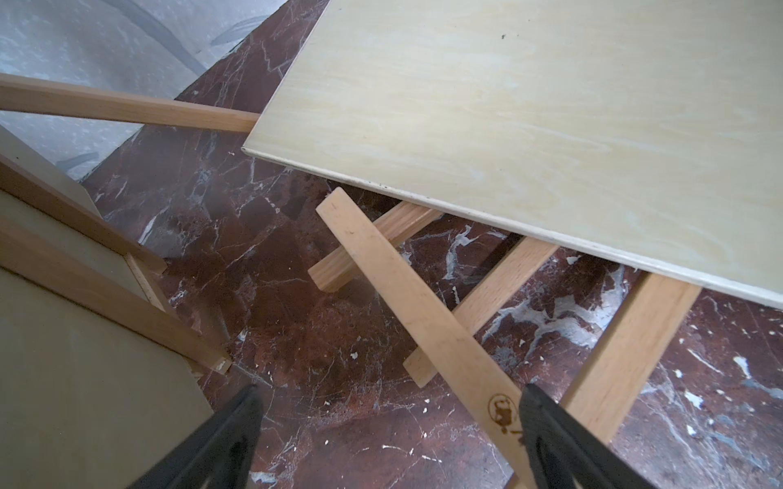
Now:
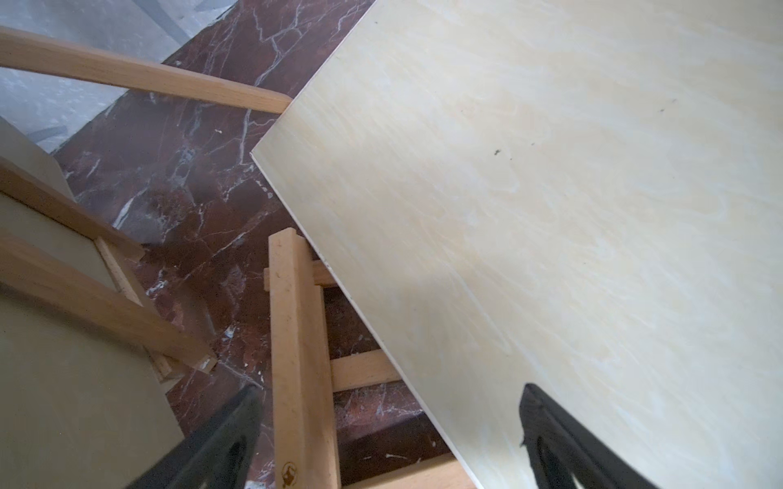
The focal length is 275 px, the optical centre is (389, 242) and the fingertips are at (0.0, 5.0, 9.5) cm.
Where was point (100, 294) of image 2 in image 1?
[128, 300]
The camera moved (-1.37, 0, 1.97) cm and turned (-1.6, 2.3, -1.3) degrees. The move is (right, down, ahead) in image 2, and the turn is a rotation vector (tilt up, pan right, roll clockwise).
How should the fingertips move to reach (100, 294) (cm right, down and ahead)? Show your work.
Same point in image 1: (128, 300)
Lens distortion: small
With the camera's turn undone = (128, 300) rotated by (1.6, -2.3, 1.3) degrees = (106, 288)
Disparity in x = 106 - 100 = 6 px, too small to triangulate
Depth by eye ≈ 16.4 cm
Right of the camera ≈ -17.3 cm
Down from the camera ≈ 2.9 cm
From the fingertips = (right, down, depth) - fingertips = (-17.3, 2.9, 16.4) - (0.0, 5.0, 9.5) = (-17.3, -2.1, 6.9) cm
Between the fingers? no
